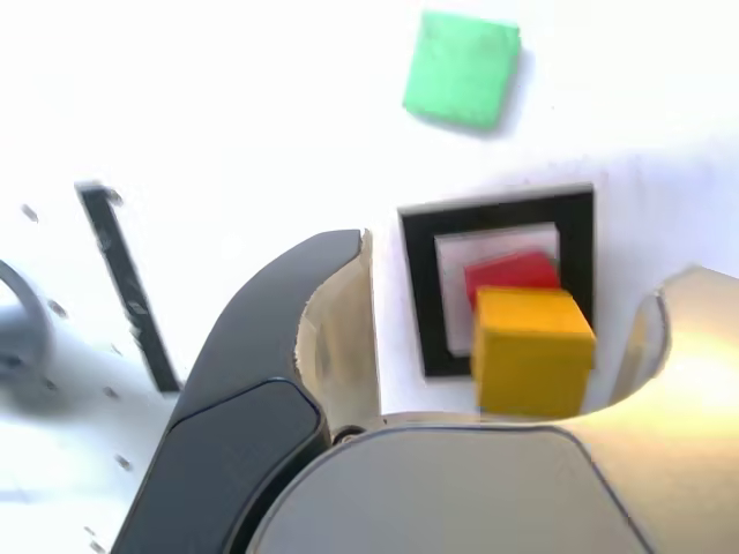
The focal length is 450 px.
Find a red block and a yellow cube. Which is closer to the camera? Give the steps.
Red block: at (522, 270), depth: about 22.2 cm
Yellow cube: at (535, 339), depth: about 17.3 cm
Depths: 17.3 < 22.2
Answer: yellow cube
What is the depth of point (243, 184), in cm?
25.2
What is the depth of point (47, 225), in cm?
28.5
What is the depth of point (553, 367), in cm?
17.5
